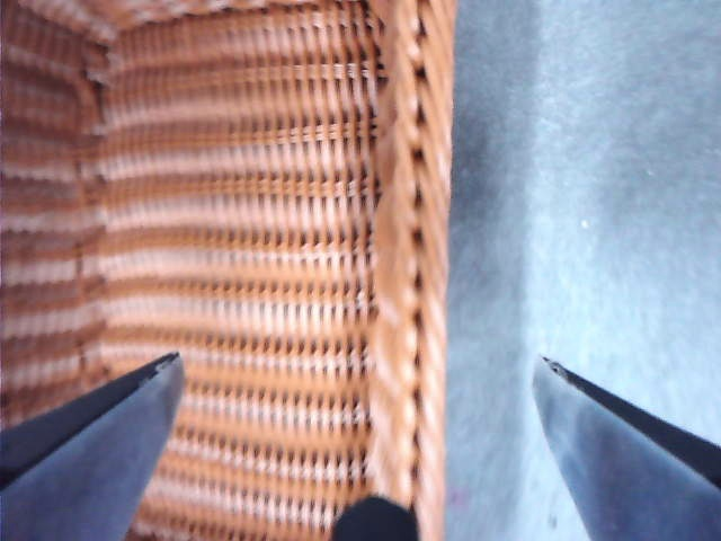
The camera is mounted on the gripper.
* **the basket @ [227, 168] forward distance from tips along the gripper's pointing direction (inches):** 4
* **alignment offset from the gripper's centerline to the basket (inches):** left: 2 / up: 1
